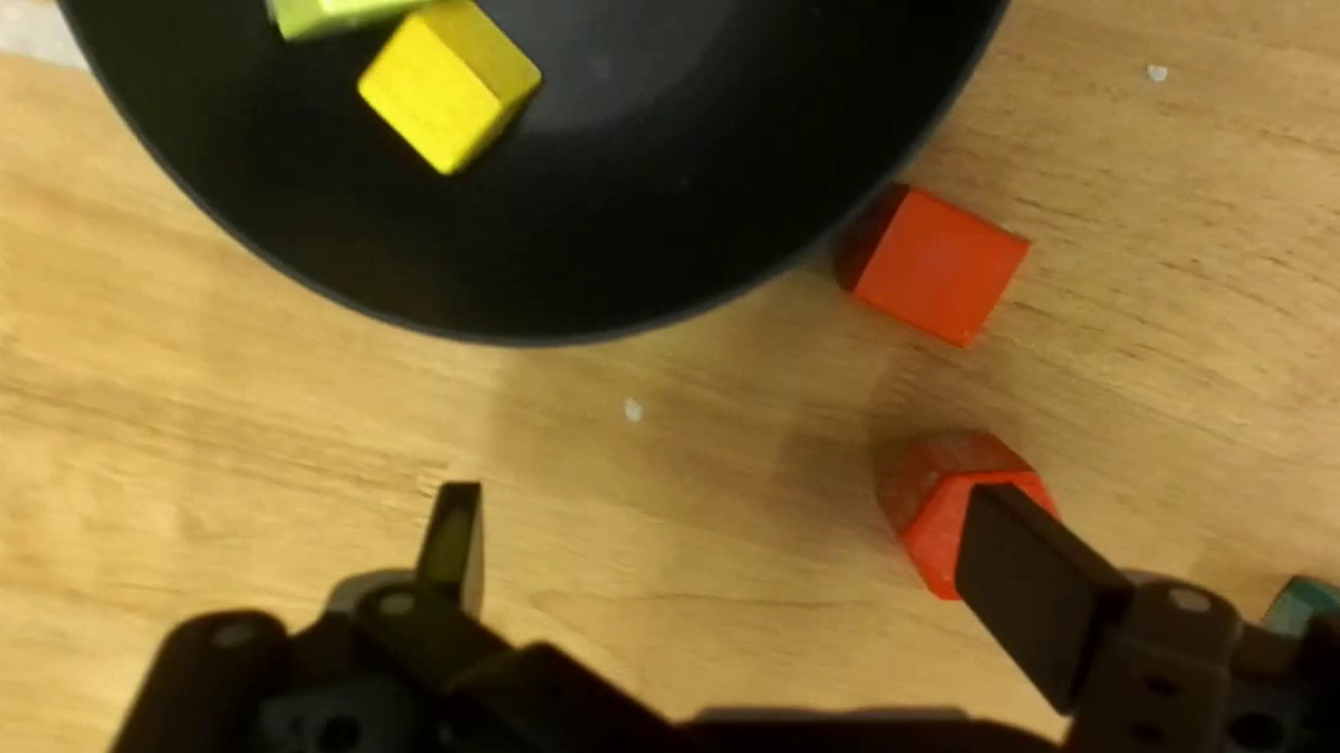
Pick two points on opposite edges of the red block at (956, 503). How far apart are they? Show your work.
Real size ≈ 3.6 cm
Endpoints: (905, 548), (1014, 453)
Size in pixels = √((1014 - 905)² + (548 - 453)²) = 145 px
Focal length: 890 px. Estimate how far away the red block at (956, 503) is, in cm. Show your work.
Distance from the camera = focal length × real size / size in pixels = 890 × 3.6 / 145 = 22.1 cm
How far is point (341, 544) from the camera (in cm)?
26.4
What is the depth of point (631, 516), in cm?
25.4
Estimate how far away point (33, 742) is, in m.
0.300
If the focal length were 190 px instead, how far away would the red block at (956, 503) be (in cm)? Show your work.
Distance from the camera = focal length × real size / size in pixels = 190 × 3.6 / 145 = 4.7 cm
